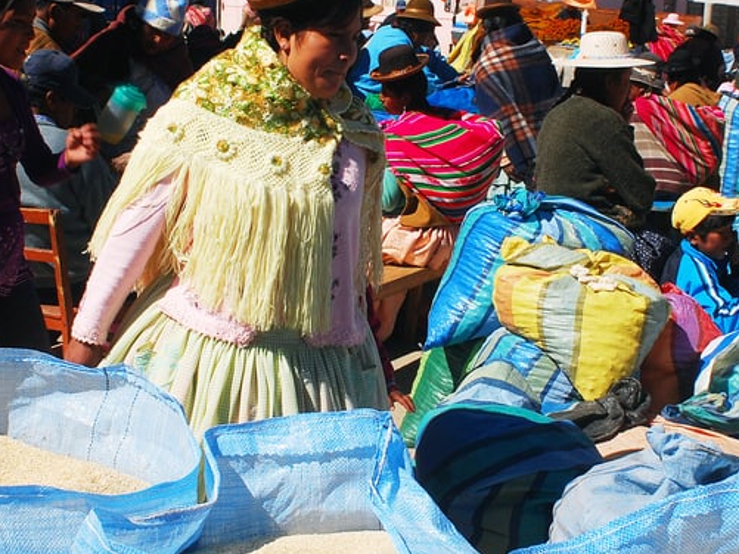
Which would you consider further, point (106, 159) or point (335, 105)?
point (106, 159)

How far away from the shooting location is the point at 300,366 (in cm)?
245

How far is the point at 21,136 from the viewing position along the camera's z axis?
12.0 ft

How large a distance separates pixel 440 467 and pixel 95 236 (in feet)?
3.22

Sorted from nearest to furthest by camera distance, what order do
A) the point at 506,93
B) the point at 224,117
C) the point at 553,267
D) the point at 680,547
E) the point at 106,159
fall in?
the point at 680,547 < the point at 224,117 < the point at 553,267 < the point at 106,159 < the point at 506,93

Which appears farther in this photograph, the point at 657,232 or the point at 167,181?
the point at 657,232

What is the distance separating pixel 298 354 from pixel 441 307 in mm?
2250

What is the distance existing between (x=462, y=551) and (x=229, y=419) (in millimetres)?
904

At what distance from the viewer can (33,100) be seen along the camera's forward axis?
5147mm

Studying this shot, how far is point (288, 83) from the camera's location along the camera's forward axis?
2373 mm

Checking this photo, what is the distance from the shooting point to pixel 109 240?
2.42 m

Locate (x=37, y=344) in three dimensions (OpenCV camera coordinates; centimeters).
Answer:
(-106, 21, 385)

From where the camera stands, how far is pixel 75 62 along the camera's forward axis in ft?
19.0

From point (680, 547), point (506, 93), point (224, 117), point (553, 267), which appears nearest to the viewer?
point (680, 547)

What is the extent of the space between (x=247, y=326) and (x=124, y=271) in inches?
10.8

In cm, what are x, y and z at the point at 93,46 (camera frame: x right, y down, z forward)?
(-135, -114, 584)

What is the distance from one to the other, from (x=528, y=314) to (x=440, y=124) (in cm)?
216

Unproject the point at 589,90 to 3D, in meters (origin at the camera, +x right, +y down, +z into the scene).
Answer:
(1.07, -0.91, 5.48)

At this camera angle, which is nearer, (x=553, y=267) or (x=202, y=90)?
(x=202, y=90)

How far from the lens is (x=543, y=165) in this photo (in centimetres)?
532

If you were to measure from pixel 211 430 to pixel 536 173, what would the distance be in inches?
154

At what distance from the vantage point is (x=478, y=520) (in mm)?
2656

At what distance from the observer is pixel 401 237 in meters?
5.97
